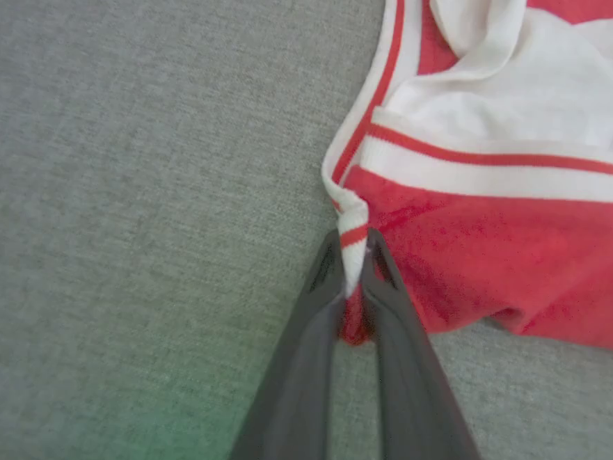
**Question:** The garment @ x=594, y=270 closer than 2 inches to the lens? Yes or no? Not visible? Then just say "N/A".
**Answer:** No

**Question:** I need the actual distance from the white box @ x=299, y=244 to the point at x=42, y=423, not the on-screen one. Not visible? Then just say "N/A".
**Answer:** N/A

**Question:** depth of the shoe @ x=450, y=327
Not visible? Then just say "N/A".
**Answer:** N/A

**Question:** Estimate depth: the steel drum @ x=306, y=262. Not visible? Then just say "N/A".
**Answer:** N/A

